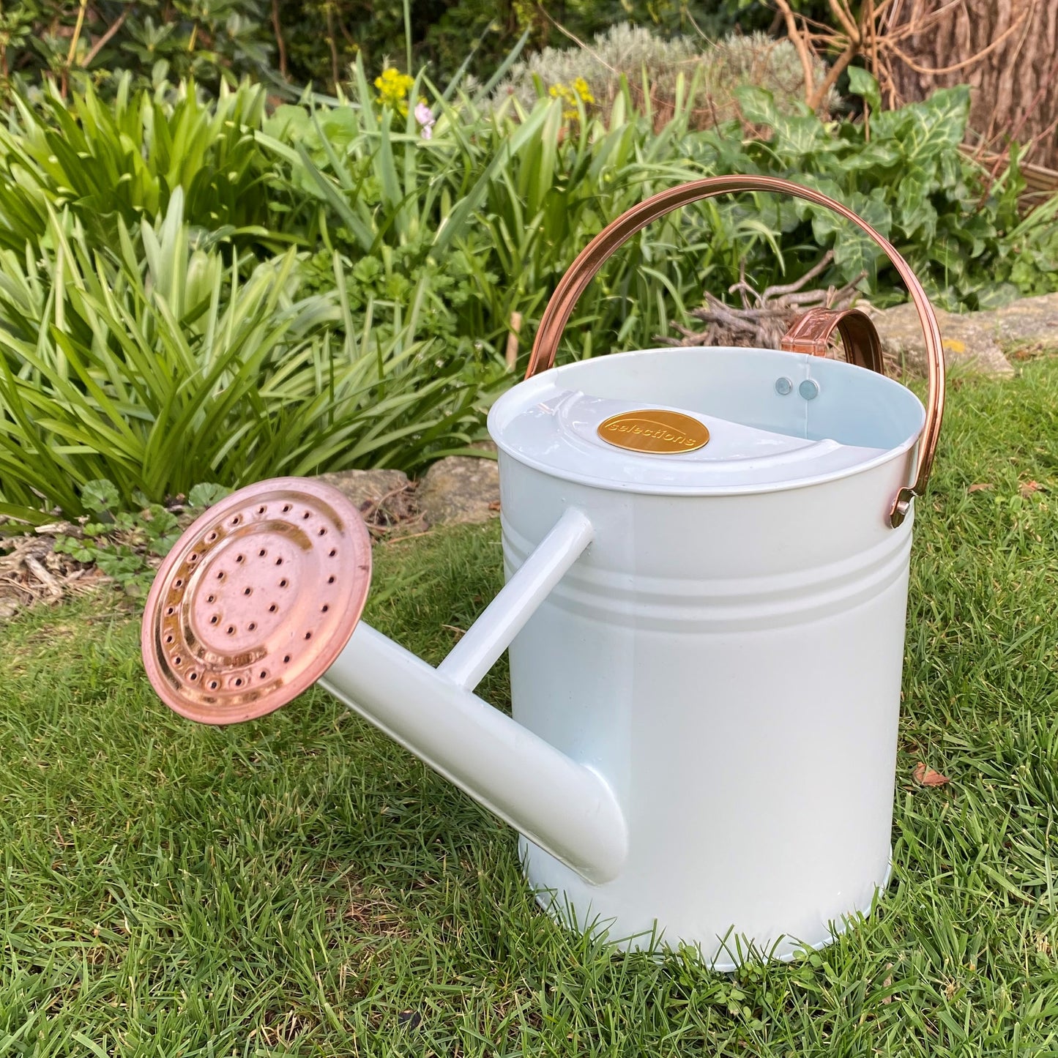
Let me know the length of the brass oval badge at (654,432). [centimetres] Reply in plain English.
5.2 cm, roughly.

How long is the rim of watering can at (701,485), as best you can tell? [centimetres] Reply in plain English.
My estimate is 20.0 cm.

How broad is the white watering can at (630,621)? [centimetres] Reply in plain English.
Something like 34.9 cm.

